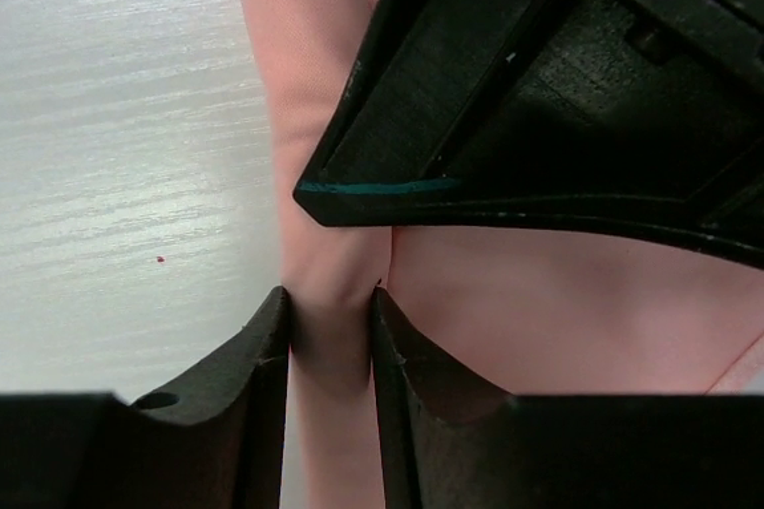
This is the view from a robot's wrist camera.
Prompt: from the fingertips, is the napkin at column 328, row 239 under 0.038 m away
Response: yes

